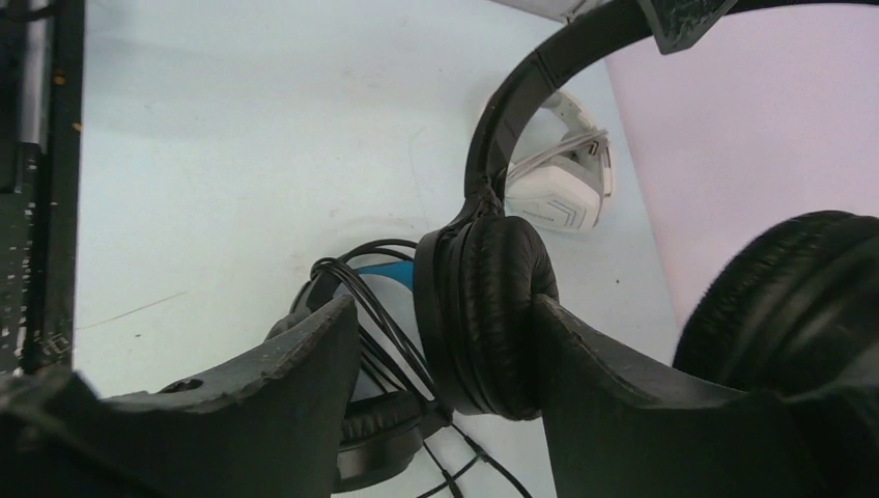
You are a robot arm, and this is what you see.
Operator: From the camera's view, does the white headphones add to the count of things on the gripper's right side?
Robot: yes
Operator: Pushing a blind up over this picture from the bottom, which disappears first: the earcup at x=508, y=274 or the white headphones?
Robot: the earcup
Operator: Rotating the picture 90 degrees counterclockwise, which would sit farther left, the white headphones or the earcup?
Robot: the white headphones
